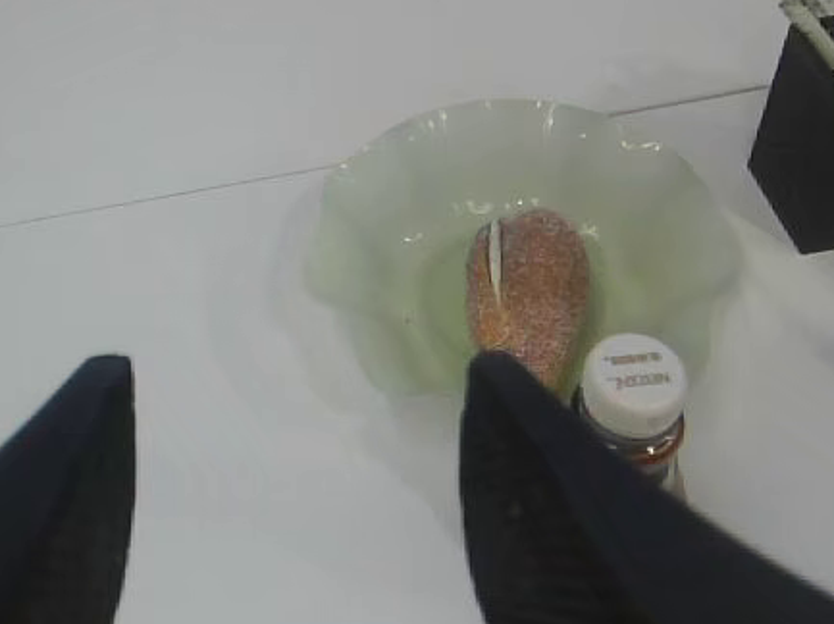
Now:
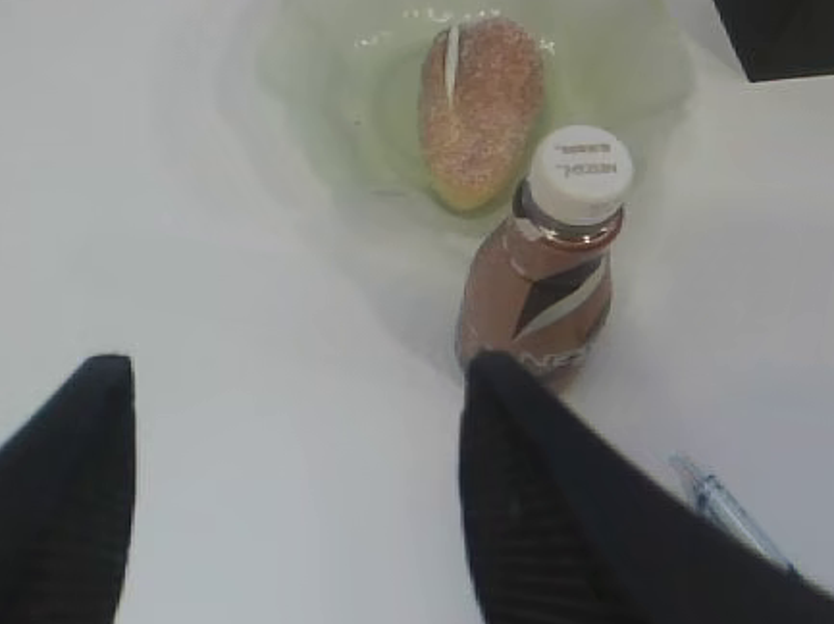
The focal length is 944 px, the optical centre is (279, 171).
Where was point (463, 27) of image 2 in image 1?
[503, 222]
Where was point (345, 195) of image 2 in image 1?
[402, 397]
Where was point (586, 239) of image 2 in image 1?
[650, 450]
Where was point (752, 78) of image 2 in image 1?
[802, 249]
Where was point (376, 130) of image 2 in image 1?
[427, 326]
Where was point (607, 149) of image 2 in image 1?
[658, 358]
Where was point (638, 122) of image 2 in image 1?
[692, 305]
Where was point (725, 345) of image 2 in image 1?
[816, 541]
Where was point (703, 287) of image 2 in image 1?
[785, 477]
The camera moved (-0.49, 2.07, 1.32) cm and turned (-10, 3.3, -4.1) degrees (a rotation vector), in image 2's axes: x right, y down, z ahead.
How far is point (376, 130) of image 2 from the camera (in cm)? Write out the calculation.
Same point in image 1: (427, 326)
Lens distortion: small
With the camera's turn undone = (427, 326) rotated by (10, -3.3, 4.1) degrees = (365, 167)
Disparity in y = 167 − 130 = 37 px
Pixels from centre = 167 − 171 = -4 px
Depth = (focal length × move down − pixels from centre × move ahead) / disparity = (944 × 2.07 − (-4) × 1.32) / 37 = (1954.08 − (-5.28)) / 37 = 1959.36 / 37 = 53.0 cm
